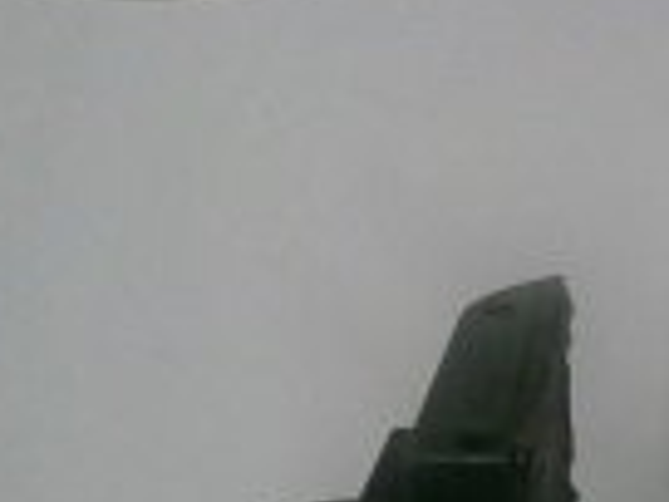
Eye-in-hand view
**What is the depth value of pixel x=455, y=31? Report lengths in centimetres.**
26.0 cm.

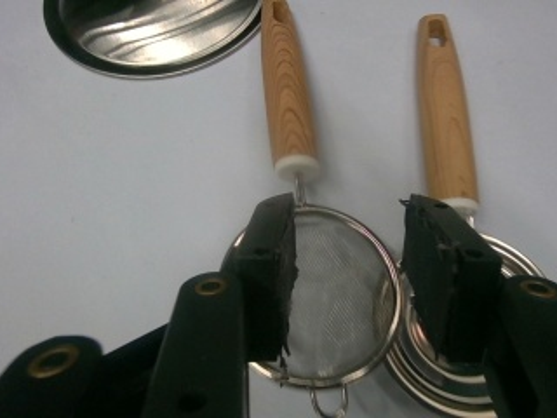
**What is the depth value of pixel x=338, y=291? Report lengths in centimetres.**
16.3 cm.

